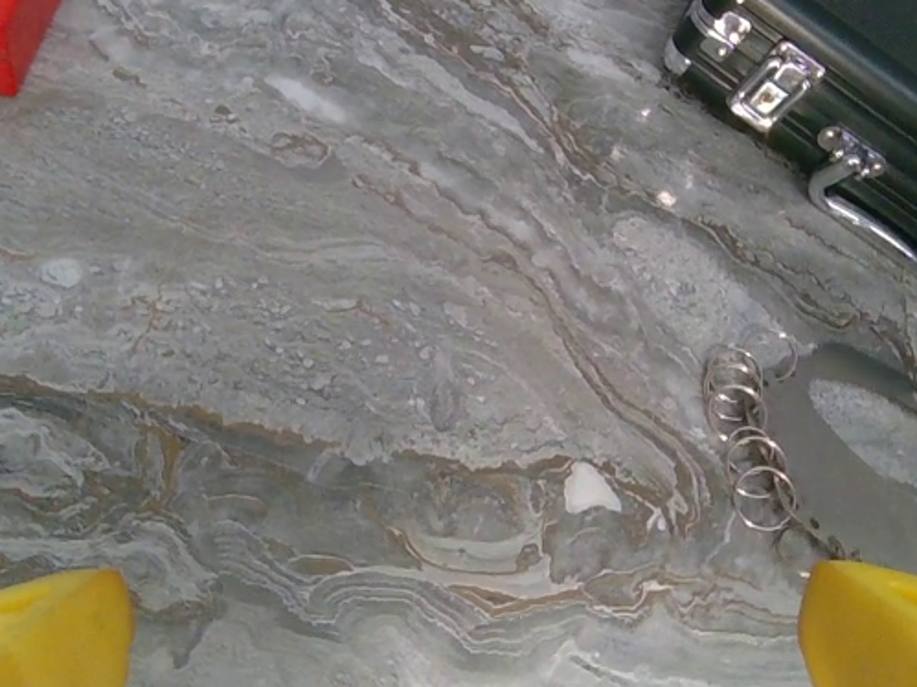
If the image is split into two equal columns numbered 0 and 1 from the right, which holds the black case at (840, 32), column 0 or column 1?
column 0

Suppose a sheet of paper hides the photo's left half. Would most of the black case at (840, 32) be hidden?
no

